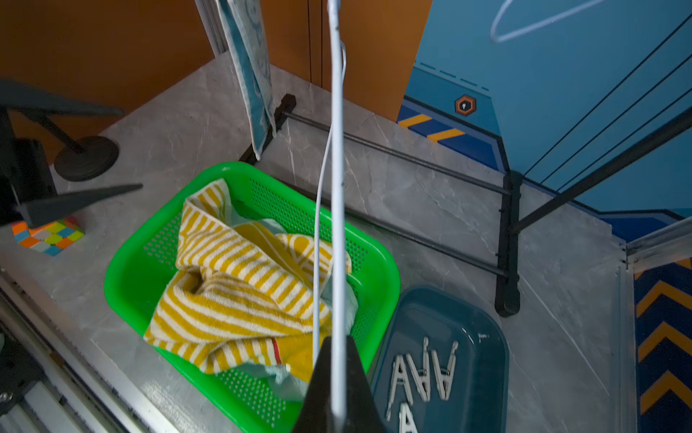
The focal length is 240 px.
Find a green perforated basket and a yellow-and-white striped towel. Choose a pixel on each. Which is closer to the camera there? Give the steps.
Green perforated basket: pixel (142, 265), depth ≈ 37.0 cm
Yellow-and-white striped towel: pixel (234, 309), depth ≈ 29.3 cm
Compare the depths: 29.3 < 37.0
Closer to the camera: yellow-and-white striped towel
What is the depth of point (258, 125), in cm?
38.2
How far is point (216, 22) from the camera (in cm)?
72.3
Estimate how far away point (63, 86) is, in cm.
52.4
